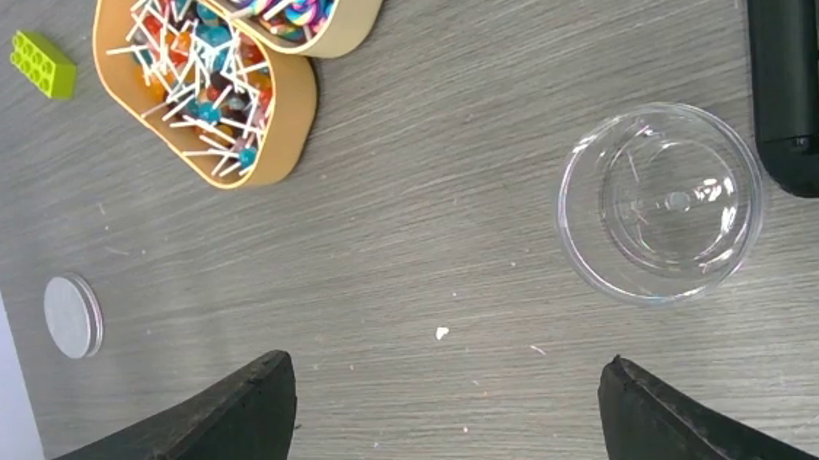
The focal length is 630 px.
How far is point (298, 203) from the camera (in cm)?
43.9
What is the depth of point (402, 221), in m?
0.394
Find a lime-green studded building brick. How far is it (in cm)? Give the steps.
Location: (40, 58)
Endpoints: (14, 36), (72, 90)
Size in pixels = √((72 - 14)² + (90 - 36)²) = 79 px
True size ≈ 7.1 cm
Depth = focal length × true size / size in pixels = 630 × 7.1 / 79 = 56.6 cm
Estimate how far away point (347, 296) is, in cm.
43.1
